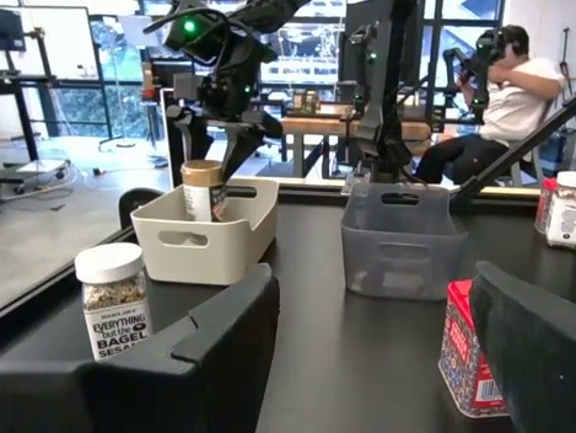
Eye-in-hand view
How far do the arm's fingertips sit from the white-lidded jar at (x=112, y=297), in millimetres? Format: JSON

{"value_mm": 303}

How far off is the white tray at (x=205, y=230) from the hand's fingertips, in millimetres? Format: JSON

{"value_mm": 393}

